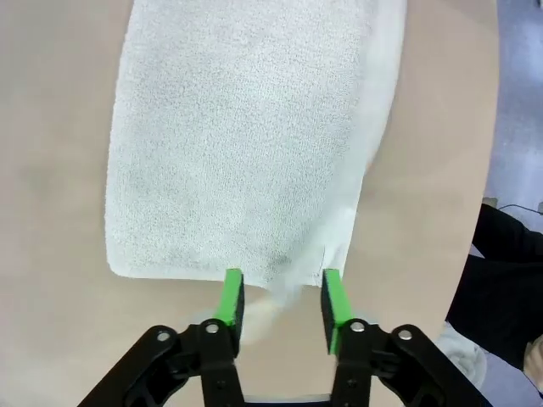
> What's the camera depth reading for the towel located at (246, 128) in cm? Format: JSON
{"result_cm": 18.7}
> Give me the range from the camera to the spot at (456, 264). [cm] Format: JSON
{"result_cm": 22.3}
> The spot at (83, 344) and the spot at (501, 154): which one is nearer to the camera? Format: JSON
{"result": "spot at (83, 344)"}
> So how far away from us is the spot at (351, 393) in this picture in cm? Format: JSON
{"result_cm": 7.5}
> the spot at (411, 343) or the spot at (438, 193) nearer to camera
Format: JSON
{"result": "spot at (411, 343)"}
